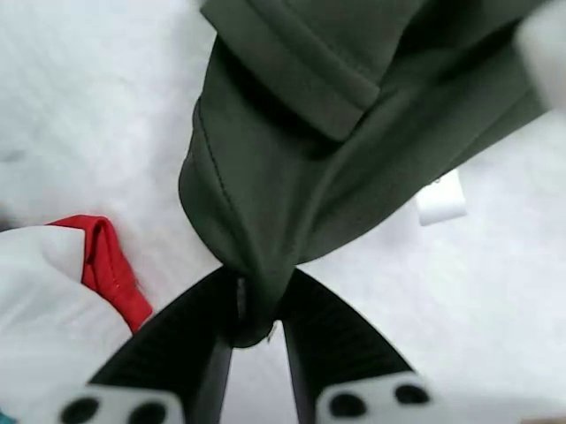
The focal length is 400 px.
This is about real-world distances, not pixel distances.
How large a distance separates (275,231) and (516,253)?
9.6 centimetres

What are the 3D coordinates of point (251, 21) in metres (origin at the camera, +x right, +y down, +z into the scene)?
(-0.010, -0.058, 0.123)

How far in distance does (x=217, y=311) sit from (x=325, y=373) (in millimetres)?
35

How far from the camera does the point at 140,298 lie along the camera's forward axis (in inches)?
6.80

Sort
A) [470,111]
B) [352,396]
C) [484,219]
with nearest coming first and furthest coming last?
[352,396] → [470,111] → [484,219]

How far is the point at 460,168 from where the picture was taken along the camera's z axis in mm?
146

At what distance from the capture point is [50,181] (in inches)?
6.54

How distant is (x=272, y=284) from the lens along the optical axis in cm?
12.3

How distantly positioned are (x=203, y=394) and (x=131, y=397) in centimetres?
1.5

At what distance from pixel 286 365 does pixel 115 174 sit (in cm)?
11.2

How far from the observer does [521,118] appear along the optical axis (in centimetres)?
13.1

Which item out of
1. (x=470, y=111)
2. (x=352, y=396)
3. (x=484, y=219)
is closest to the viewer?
(x=352, y=396)

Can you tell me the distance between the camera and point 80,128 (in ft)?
0.52

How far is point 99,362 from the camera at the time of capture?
0.14m

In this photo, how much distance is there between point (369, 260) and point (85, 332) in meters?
0.11

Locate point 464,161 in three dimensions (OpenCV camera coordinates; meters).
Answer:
(0.064, -0.018, 0.141)

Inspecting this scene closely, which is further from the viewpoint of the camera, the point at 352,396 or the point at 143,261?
the point at 143,261

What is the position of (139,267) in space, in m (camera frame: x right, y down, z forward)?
(-0.063, 0.024, 0.174)

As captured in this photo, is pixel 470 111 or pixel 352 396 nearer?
pixel 352 396

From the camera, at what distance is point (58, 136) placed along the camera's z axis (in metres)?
0.16

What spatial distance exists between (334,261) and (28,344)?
0.11 metres

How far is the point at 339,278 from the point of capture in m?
0.17

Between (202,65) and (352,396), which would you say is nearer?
(352,396)
